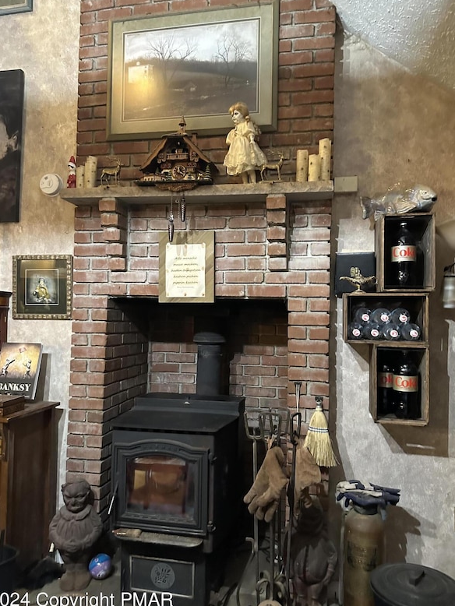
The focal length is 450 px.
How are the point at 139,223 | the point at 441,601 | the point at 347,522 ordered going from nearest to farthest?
the point at 441,601 → the point at 347,522 → the point at 139,223

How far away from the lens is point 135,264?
2.51m

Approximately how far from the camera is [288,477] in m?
2.12

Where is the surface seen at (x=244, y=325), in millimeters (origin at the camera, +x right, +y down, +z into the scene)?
(102, 136, 2786)

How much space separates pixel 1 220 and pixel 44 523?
70.0 inches

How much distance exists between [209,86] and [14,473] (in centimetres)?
225

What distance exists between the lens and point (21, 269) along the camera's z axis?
2.70 meters

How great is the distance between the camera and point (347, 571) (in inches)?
82.1

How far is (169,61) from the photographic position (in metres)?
2.49

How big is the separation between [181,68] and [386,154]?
3.95 ft

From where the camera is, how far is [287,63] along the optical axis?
2.36m

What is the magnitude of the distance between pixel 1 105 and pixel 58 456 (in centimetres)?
214

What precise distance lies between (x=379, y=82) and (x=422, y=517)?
2.25m

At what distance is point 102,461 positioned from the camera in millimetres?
2513

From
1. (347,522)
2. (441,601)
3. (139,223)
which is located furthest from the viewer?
(139,223)

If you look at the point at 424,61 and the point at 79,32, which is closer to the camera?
the point at 424,61

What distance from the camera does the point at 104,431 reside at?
98.9 inches

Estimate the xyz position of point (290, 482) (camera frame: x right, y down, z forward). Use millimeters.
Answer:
(288, 824, 2093)

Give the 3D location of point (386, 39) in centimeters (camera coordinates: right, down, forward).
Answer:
(80, -132, 227)

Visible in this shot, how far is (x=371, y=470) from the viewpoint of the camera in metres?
2.34

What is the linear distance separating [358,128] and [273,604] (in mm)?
2291

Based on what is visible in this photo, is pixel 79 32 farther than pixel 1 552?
Yes
